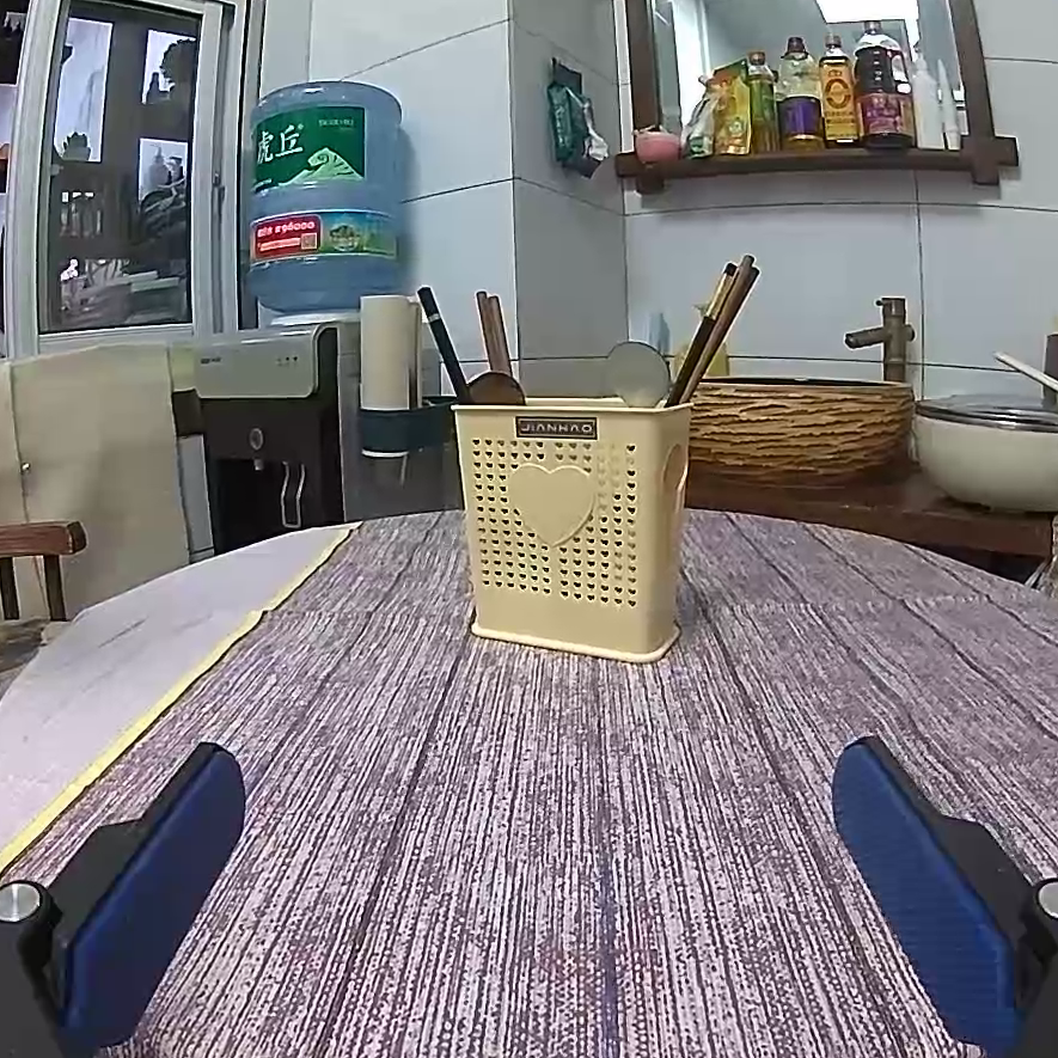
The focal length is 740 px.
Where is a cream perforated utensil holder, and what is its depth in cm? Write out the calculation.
Position in the image: (572, 490)
Edge pixels: (465, 521), (680, 534)
Span in the image = √((680 − 465)² + (534 − 521)²) = 215 px
Physical span ≈ 13.7 cm
Distance from the camera = focal length × physical span ÷ span in the image = 740 × 13.7 ÷ 215 = 47.2 cm
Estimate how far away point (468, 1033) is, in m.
0.179
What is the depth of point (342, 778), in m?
0.320
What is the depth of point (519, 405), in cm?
46.7
